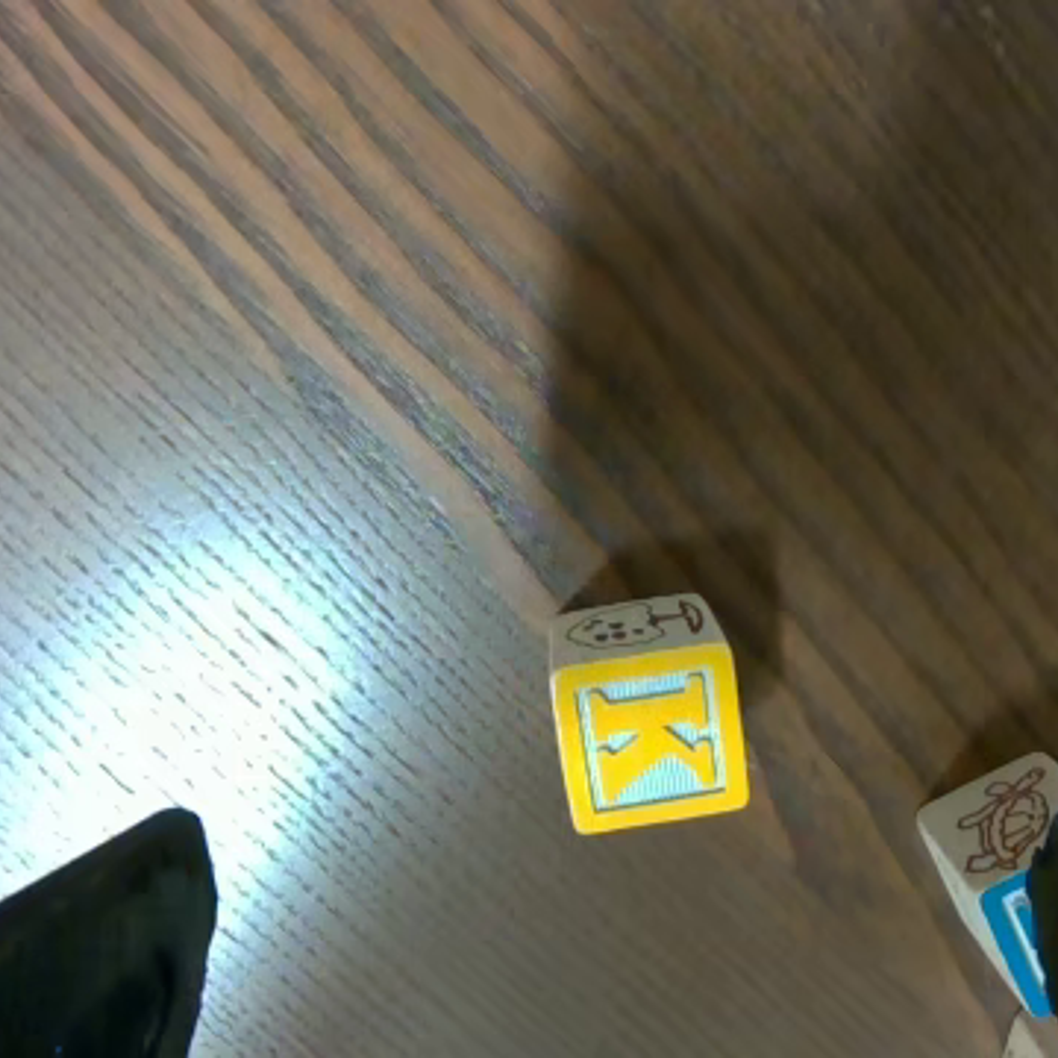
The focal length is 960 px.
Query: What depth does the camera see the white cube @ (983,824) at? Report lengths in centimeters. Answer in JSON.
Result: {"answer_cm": 18.3}
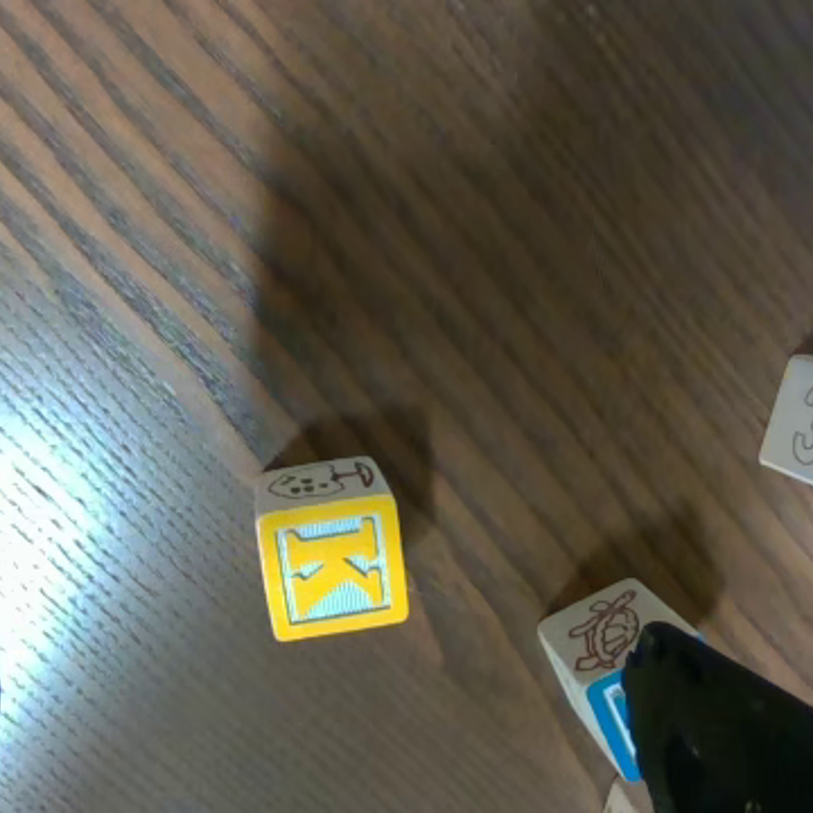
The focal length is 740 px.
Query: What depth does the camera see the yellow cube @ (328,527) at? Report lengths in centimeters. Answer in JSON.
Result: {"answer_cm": 15.4}
